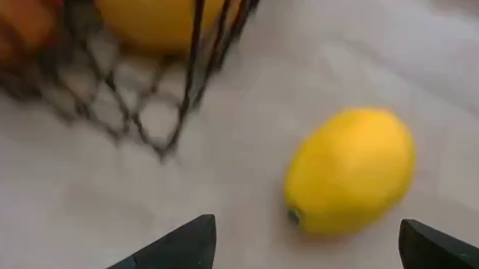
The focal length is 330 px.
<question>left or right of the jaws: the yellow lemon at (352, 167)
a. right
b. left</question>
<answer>a</answer>
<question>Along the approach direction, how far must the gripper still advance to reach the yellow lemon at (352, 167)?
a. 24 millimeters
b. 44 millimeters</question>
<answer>a</answer>
